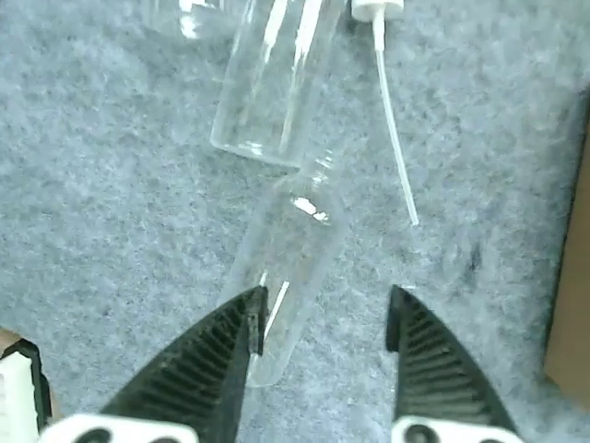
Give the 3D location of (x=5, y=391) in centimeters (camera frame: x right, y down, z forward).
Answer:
(-15.3, 8.6, 21.0)

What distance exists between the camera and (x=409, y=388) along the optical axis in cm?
9.1

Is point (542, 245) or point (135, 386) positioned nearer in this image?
point (135, 386)

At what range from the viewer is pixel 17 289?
0.217 meters

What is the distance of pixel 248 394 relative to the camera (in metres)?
0.225

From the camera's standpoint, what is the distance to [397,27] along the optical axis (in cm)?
19.7

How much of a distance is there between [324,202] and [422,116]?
0.063m

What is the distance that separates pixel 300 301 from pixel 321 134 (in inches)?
3.38

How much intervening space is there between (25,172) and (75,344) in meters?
0.093

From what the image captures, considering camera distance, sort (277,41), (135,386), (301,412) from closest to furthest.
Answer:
1. (135,386)
2. (277,41)
3. (301,412)

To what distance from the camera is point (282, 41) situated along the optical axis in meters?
0.199

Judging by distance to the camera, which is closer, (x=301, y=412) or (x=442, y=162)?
(x=442, y=162)

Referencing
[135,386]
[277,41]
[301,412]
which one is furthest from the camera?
[301,412]

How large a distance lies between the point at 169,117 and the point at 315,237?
9.4 centimetres

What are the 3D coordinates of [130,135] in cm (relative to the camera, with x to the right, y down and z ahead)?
(-8.7, -4.3, 20.6)

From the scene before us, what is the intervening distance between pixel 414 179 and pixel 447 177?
16mm

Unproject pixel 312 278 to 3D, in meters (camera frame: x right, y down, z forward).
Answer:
(0.004, 0.029, 0.214)

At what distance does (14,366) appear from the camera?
21.6cm

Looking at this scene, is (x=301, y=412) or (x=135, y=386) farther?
(x=301, y=412)

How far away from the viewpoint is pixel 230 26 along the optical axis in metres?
0.199

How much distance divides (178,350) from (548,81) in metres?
0.201

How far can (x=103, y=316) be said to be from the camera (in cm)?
22.0

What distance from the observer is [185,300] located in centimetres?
21.8
